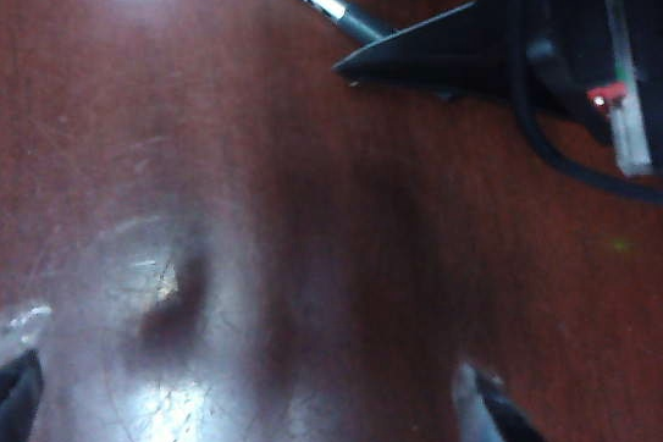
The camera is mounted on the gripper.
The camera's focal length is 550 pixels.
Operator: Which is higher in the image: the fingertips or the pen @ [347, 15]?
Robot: the pen @ [347, 15]
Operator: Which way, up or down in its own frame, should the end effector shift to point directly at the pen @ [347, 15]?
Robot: up
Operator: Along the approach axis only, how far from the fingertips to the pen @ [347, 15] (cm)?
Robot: 15.0 centimetres
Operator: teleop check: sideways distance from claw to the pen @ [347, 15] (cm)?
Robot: 2.3 centimetres right
